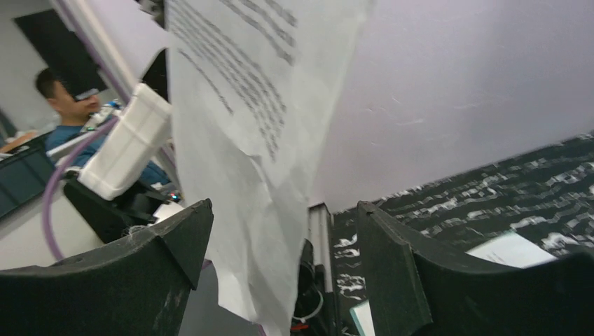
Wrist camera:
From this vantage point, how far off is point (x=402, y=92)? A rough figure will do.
Somewhere near 67 cm.

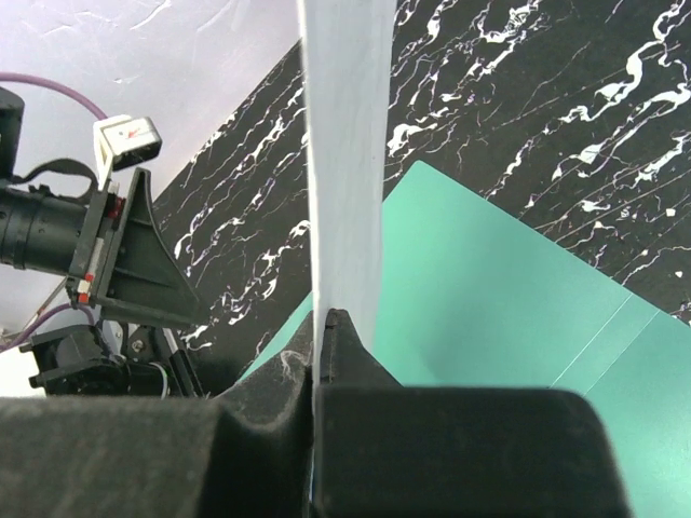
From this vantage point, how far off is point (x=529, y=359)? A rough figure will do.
Somewhere near 36 cm.

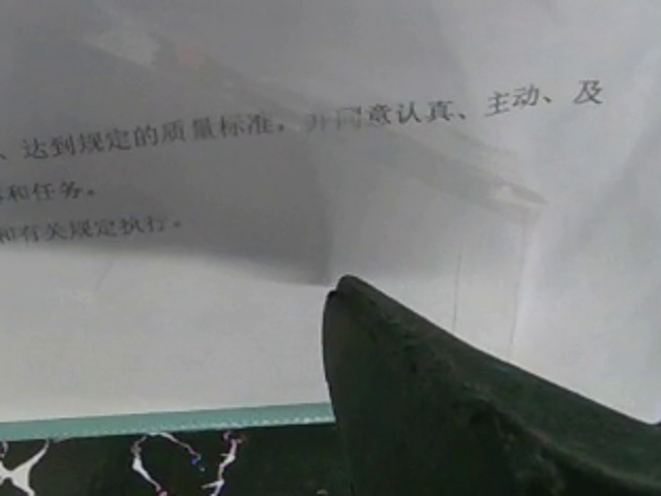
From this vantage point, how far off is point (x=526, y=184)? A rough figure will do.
Somewhere near 15 cm.

